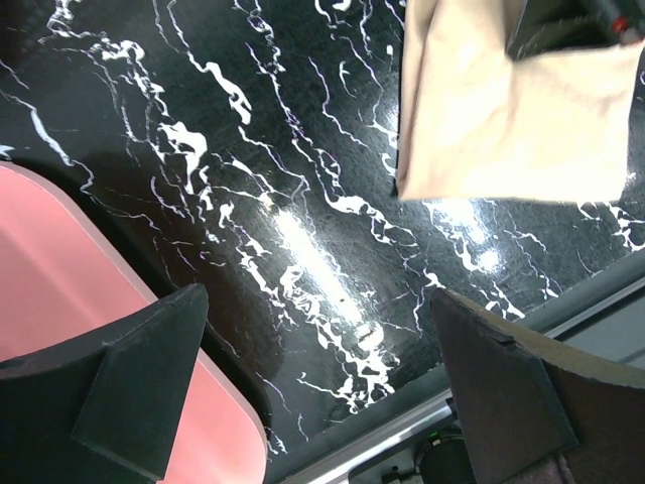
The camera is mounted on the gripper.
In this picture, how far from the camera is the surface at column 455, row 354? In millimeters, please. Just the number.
127

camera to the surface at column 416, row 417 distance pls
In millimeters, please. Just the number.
388

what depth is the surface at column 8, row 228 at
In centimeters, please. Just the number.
29.9

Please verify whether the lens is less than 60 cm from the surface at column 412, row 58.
Yes.

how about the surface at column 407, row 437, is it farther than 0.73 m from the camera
No.

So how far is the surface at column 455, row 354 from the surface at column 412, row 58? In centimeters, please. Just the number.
23.6

